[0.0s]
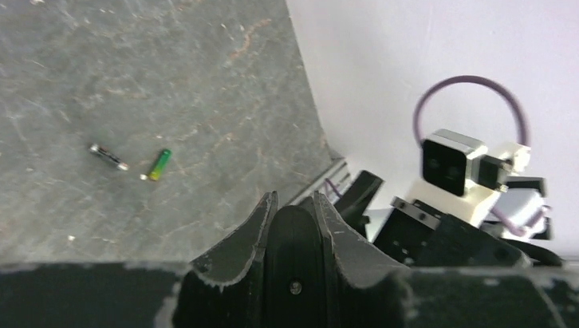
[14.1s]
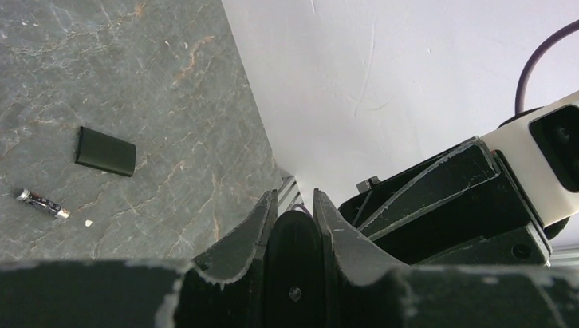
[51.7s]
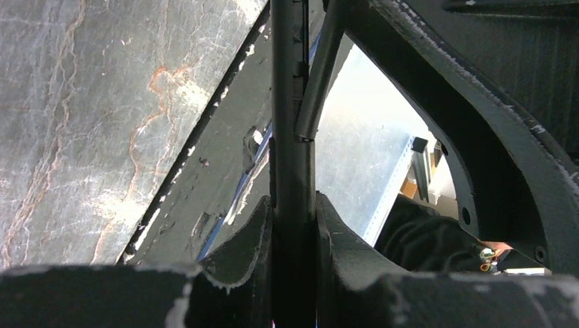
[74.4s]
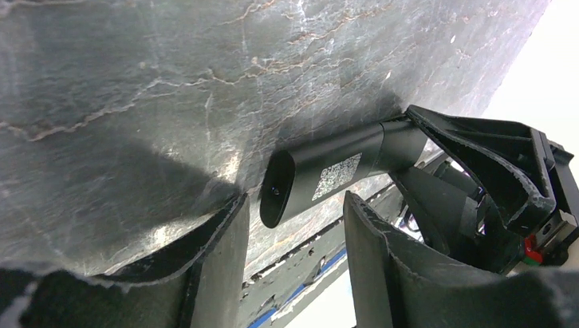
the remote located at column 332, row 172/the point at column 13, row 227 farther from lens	the remote located at column 332, row 172
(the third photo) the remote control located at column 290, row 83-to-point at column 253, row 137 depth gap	15.7 centimeters
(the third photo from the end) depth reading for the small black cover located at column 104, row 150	36.6 centimeters
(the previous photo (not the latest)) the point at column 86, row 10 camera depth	13.9 centimeters
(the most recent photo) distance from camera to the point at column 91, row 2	6.7 centimeters
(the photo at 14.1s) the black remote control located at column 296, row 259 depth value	8.2 centimeters
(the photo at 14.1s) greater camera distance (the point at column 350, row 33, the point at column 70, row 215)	the point at column 350, row 33
